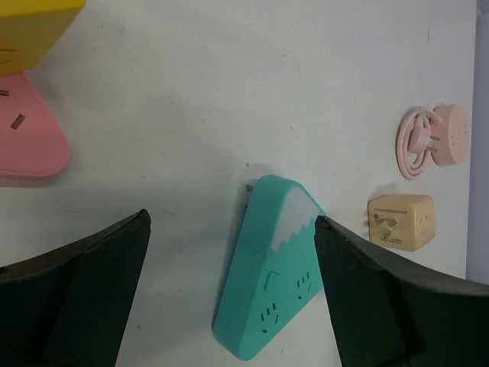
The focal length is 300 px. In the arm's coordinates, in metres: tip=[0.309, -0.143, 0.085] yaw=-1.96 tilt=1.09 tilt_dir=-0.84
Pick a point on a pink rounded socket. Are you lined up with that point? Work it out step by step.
Pink rounded socket: at (27, 130)
Spot straight below the gripper: (167, 213)
Offset right in the picture ≈ -0.083 m
Offset up in the picture ≈ 0.041 m
Picture right, in the arm's axes = (cos(yaw), sin(yaw)) = (cos(-1.96), sin(-1.96)) = (-0.379, -0.925)
Picture up, in the arm's axes = (-sin(yaw), cos(yaw)) = (0.925, -0.379)
Move = offset right × picture right + offset up × picture up = -0.083 × (-0.379, -0.925) + 0.041 × (0.925, -0.379) = (0.069, 0.061) m
Target = tip + move = (0.309, -0.143) + (0.069, 0.061) = (0.378, -0.082) m
Distance to move = √(0.069² + 0.061²) = 0.092 m
Lined up (within 0.02 m)? 0.092 ≥ 0.02, so no
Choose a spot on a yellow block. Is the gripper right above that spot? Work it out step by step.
Yellow block: at (38, 30)
Spot straight below the gripper: (167, 213)
Offset right in the picture ≈ -0.083 m
Offset up in the picture ≈ 0.066 m
Picture right, in the arm's axes = (cos(yaw), sin(yaw)) = (cos(-1.96), sin(-1.96)) = (-0.379, -0.925)
Picture up, in the arm's axes = (-sin(yaw), cos(yaw)) = (0.925, -0.379)
Move = offset right × picture right + offset up × picture up = -0.083 × (-0.379, -0.925) + 0.066 × (0.925, -0.379) = (0.093, 0.052) m
Target = tip + move = (0.309, -0.143) + (0.093, 0.052) = (0.402, -0.091) m
Distance to move = √(0.093² + 0.052²) = 0.107 m
Lined up (within 0.02 m)? 0.107 ≥ 0.02, so no
